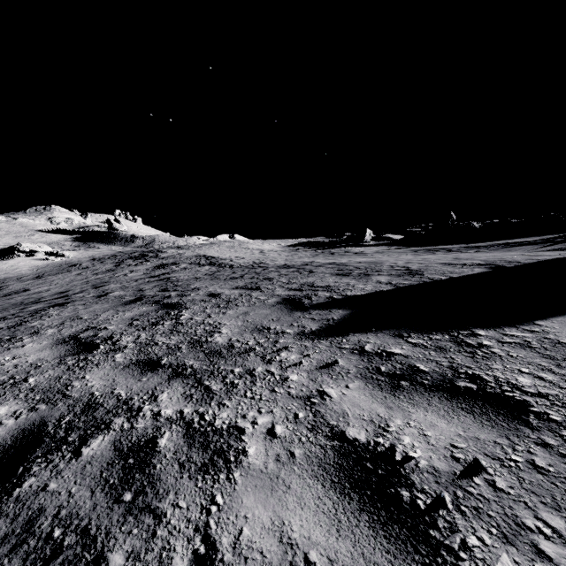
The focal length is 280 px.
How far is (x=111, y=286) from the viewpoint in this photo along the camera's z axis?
10969mm

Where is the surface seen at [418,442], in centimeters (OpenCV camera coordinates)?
(72, 85, 150)

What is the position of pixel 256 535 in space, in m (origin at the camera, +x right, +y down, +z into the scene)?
(-0.10, 0.96, 1.08)

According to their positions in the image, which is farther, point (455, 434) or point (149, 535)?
point (455, 434)

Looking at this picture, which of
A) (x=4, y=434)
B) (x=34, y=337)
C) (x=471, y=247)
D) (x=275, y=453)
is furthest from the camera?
(x=471, y=247)

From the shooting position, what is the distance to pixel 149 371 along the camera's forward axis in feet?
8.71

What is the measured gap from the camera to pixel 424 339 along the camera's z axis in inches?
115

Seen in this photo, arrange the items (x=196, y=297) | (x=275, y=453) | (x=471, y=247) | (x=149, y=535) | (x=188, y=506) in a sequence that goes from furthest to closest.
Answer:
(x=471, y=247)
(x=196, y=297)
(x=275, y=453)
(x=188, y=506)
(x=149, y=535)

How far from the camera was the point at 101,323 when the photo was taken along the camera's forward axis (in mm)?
4734

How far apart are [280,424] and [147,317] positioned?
3.98m

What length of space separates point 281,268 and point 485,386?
40.3 feet

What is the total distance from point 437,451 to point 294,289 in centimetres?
528

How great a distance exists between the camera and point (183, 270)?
16.7 metres

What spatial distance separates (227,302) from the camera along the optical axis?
5.72m

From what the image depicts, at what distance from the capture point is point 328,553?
100 centimetres

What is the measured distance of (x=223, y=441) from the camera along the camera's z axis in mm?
1622

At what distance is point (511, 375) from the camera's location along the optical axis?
6.86 ft

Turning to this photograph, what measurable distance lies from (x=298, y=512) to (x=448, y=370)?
1.66m

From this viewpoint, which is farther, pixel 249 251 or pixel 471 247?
pixel 249 251

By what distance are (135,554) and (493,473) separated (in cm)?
152

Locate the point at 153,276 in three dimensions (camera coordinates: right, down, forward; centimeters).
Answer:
(-663, -34, 1449)

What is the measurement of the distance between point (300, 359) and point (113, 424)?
1529 mm

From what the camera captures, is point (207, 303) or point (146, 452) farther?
point (207, 303)
